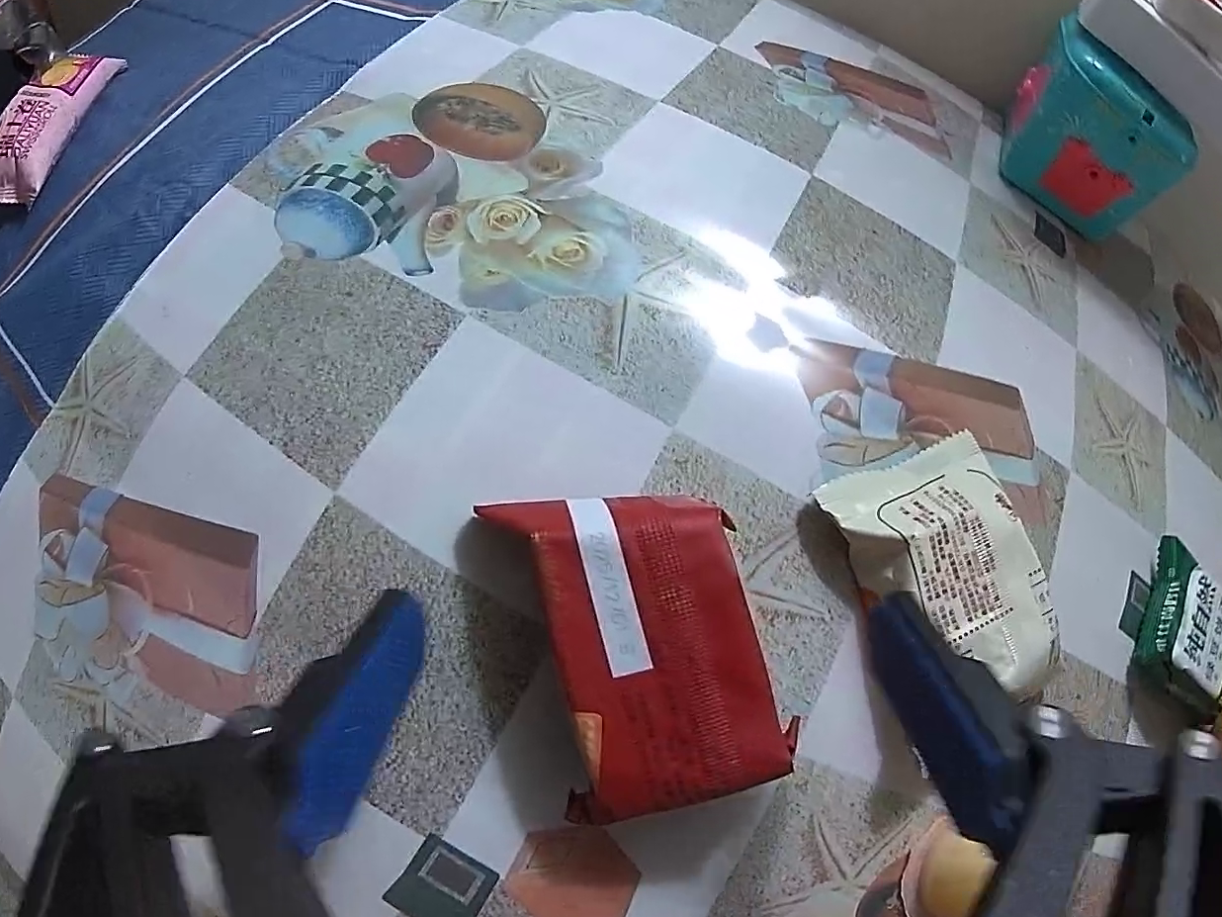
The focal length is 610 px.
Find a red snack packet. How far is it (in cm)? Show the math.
Location: (661, 653)
Edges: (554, 665), (749, 606)
Size in the image = sqrt((749 - 554)**2 + (665 - 606)**2) = 204 px
Physical size ~ 4.1 cm
Depth = focal length * physical size / size in the image = 610 * 4.1 / 204 = 12.3 cm
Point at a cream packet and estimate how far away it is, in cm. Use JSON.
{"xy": [953, 559], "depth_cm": 14.1}
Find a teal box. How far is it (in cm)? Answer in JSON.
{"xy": [1094, 133], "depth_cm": 18.7}
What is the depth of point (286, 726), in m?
0.062
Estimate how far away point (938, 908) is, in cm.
10.9
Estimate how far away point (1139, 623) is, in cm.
16.2
